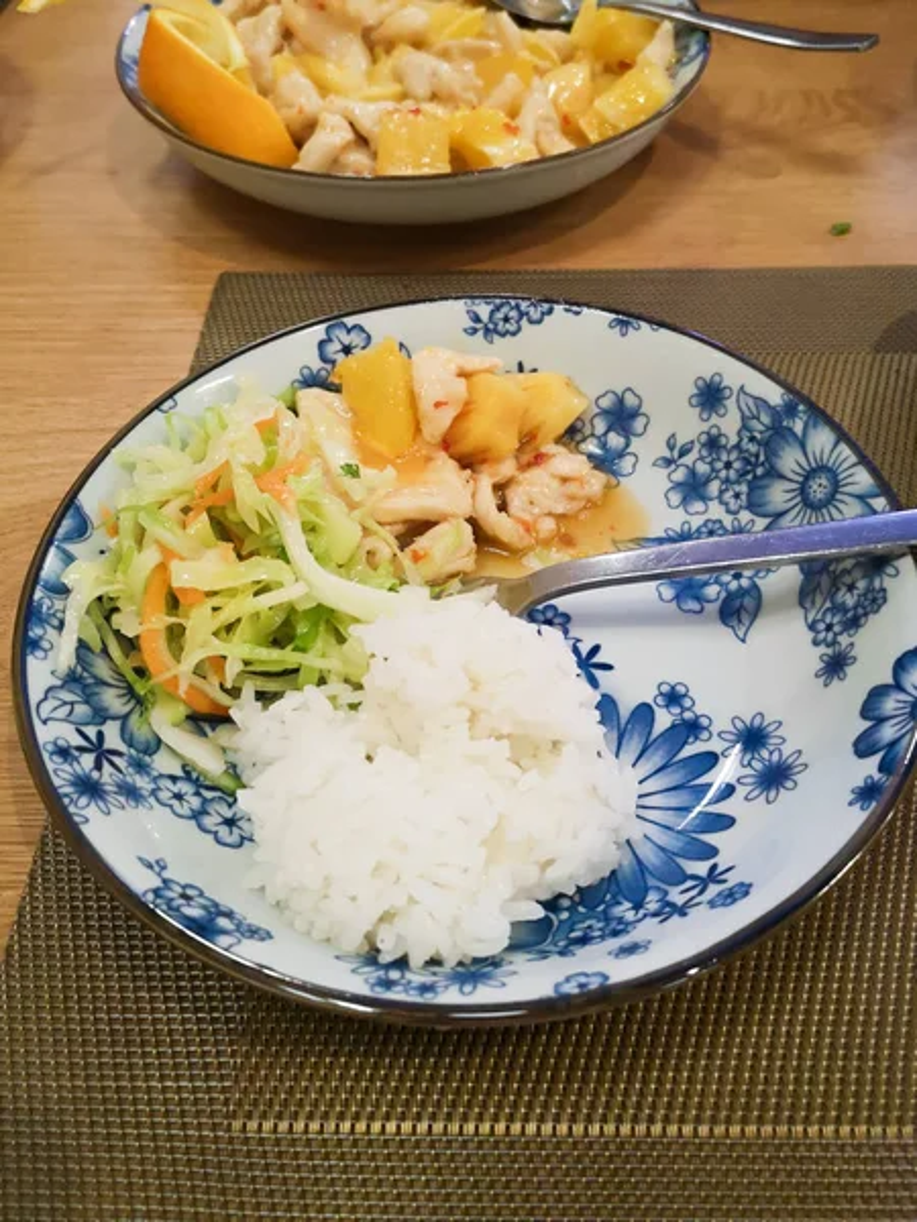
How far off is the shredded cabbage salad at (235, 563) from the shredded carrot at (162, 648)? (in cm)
2.9 centimetres
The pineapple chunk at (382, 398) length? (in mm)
31 millimetres
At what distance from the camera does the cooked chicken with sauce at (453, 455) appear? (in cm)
45.1 centimetres
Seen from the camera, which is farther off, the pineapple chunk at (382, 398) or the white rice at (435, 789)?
The pineapple chunk
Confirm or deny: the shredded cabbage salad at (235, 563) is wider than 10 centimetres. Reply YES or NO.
NO
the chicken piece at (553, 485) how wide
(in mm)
19 millimetres
